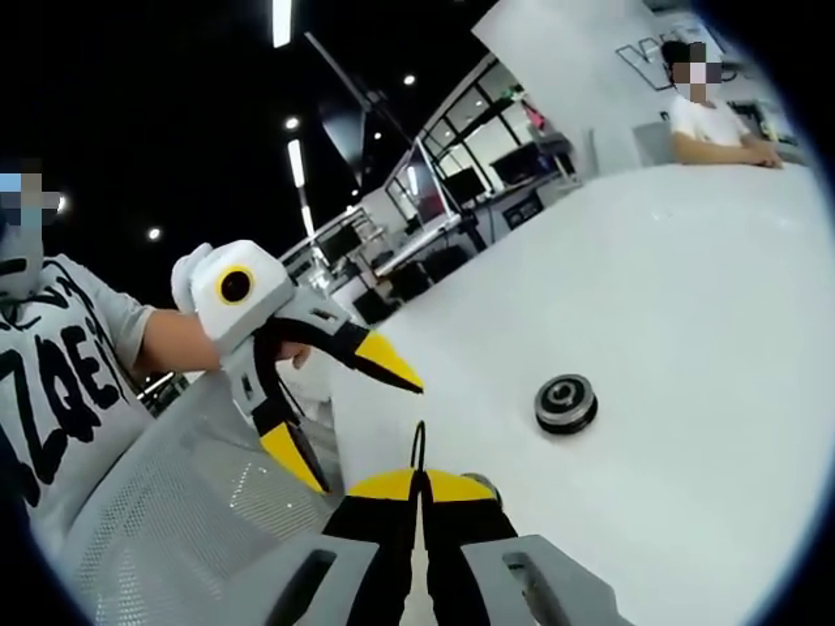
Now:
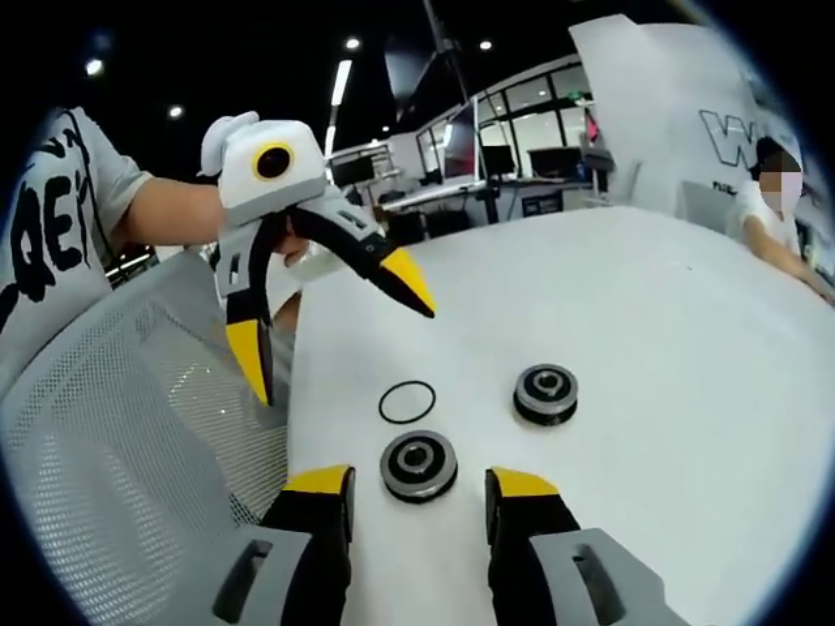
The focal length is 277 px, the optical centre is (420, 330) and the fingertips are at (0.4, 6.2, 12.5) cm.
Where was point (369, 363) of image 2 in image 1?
[399, 425]
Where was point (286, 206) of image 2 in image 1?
[266, 319]
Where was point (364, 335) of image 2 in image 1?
[386, 406]
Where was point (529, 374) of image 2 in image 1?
[544, 393]
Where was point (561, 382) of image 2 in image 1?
[574, 389]
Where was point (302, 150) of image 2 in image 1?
[256, 267]
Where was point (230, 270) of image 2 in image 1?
[244, 390]
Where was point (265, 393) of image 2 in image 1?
[318, 483]
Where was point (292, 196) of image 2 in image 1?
[266, 309]
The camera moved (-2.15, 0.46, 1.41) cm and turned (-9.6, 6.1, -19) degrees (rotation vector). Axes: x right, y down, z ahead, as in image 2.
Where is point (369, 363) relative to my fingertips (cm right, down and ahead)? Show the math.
Same point in image 1: (399, 425)
Lens distortion: too large to triangulate
Depth ≈ 25.0 cm
Right of the camera = (x - centre x) · depth / focal length = (369 - 420) · 25.0 / 277 = -4.6 cm
Down from the camera = (y - centre y) · depth / focal length = (363 - 330) · 25.0 / 277 = 3.0 cm
Offset = (right, down, depth) - fingertips = (-4.6, 3.0, 25.0) - (0.4, 6.2, 12.5) = (-5.0, -3.2, 12.5) cm
Would closing now pinch that exact spot? no
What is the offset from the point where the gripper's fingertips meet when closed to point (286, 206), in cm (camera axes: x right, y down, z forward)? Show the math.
Same point in image 1: (266, 319)
Lens distortion: too large to triangulate
Depth ≈ 17.0 cm
Right of the camera ≈ -9.8 cm
Down from the camera ≈ -9.1 cm
Offset = (right, down, depth) - fingertips = (-9.8, -9.1, 17.0) - (0.4, 6.2, 12.5) = (-10.2, -15.3, 4.5) cm
Would closing now pinch that exact spot? no
